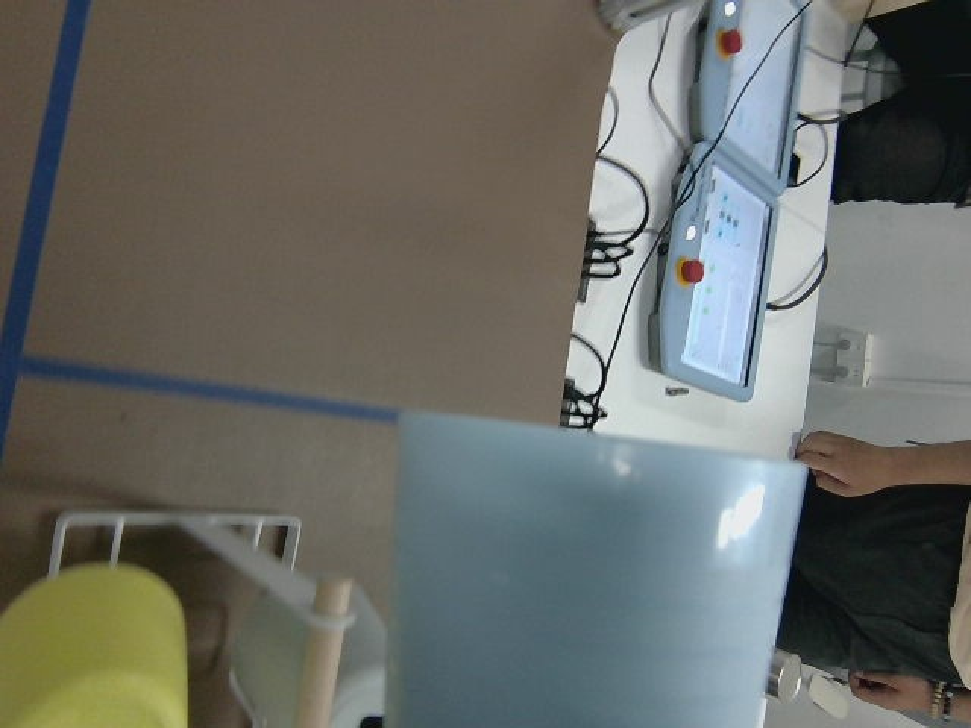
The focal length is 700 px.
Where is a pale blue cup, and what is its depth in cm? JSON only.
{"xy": [592, 580], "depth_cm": 10.8}
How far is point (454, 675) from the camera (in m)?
0.116
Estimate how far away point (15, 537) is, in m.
0.347
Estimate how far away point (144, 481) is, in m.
0.385
